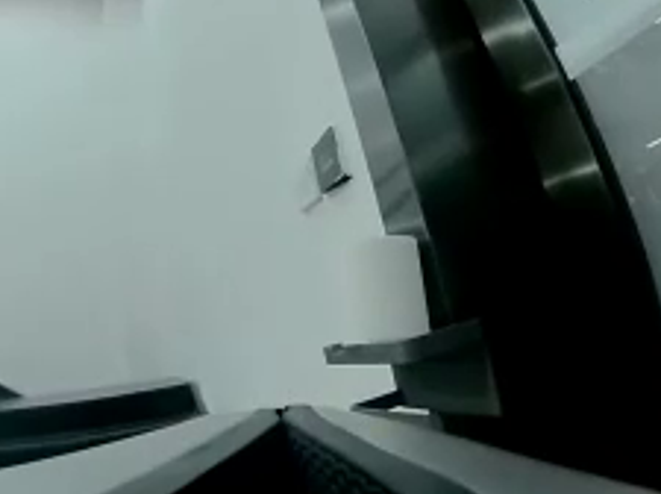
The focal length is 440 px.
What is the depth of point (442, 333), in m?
0.38
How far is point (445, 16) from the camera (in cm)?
61.4
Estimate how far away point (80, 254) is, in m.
3.40
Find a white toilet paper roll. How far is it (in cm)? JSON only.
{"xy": [383, 310], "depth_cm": 42.3}
